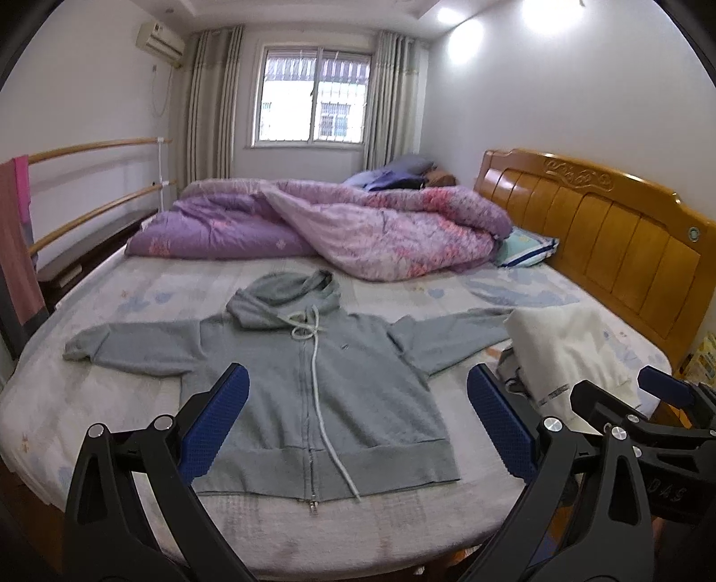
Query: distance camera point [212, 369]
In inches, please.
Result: about 18.6 inches
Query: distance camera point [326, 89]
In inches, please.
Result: about 114.6 inches
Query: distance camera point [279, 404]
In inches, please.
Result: about 16.9 inches
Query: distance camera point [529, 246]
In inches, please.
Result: about 44.6 inches
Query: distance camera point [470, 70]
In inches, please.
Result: about 76.8 inches
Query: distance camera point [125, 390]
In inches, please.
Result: about 14.5 inches
